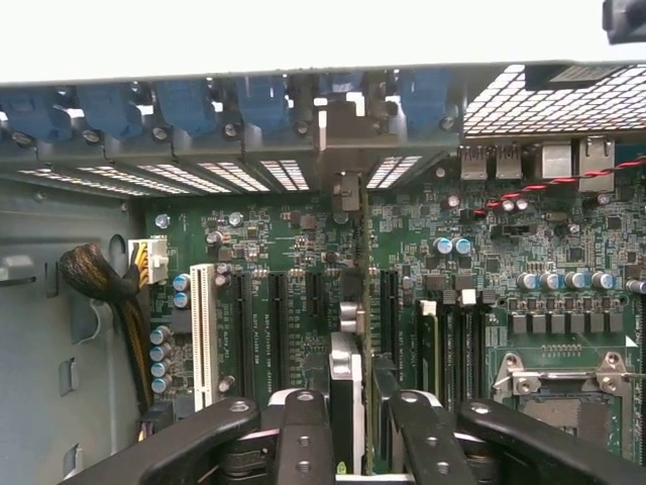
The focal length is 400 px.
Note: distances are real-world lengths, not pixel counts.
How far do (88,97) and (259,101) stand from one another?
43mm

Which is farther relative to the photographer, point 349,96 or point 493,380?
point 493,380

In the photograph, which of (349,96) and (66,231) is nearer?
(349,96)

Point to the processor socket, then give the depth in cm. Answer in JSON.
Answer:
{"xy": [560, 404], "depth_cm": 21.7}

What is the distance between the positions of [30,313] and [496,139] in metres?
0.21

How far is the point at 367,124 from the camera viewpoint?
0.11 m

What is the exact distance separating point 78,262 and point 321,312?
4.66 inches

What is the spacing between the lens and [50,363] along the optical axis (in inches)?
6.22

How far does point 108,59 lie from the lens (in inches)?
2.81

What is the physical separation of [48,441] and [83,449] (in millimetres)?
25

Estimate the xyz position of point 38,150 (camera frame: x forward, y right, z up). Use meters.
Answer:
(0.114, -0.082, 0.028)

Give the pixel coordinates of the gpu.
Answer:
(350, 333)

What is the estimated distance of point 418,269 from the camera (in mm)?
220

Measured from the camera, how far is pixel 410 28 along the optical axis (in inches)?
2.75

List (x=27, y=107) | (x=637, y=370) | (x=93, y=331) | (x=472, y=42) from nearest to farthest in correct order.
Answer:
(x=472, y=42)
(x=27, y=107)
(x=93, y=331)
(x=637, y=370)

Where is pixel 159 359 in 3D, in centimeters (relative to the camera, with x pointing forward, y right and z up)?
(22.0, -9.0, -6.2)

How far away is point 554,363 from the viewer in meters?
0.22

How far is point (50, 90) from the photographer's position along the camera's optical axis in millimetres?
102

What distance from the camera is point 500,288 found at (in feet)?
0.72
